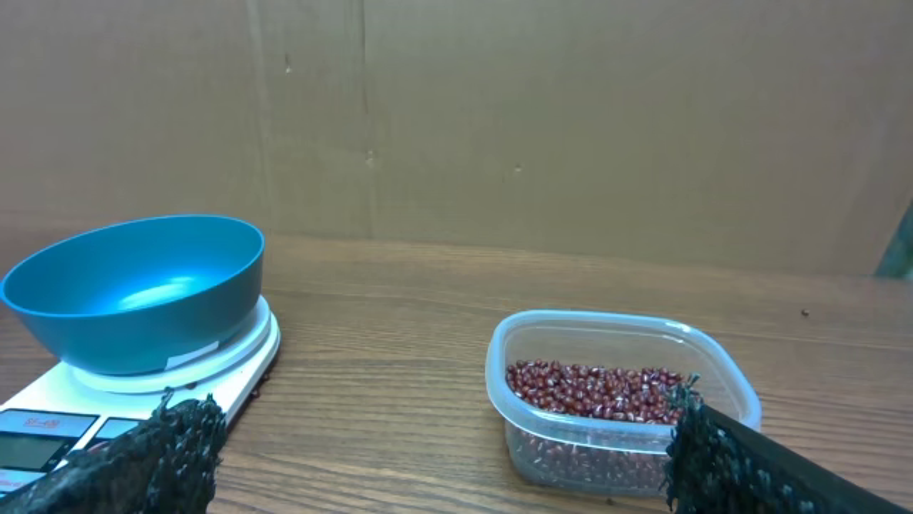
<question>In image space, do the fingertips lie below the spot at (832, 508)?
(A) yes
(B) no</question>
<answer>B</answer>
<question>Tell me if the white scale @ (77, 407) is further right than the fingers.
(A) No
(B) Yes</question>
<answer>A</answer>
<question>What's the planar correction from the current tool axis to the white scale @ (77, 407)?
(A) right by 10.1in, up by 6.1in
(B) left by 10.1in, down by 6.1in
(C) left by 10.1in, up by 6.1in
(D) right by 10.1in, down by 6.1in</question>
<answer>B</answer>
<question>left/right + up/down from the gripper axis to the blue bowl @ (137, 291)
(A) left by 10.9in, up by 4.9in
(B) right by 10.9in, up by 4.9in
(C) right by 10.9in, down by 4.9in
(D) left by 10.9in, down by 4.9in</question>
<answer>D</answer>
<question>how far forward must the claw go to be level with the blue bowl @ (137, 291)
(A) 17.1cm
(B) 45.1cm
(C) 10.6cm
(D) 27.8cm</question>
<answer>D</answer>
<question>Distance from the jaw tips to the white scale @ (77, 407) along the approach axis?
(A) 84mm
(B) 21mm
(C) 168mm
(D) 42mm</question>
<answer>C</answer>
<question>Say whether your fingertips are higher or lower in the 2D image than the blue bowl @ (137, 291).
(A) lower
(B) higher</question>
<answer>A</answer>
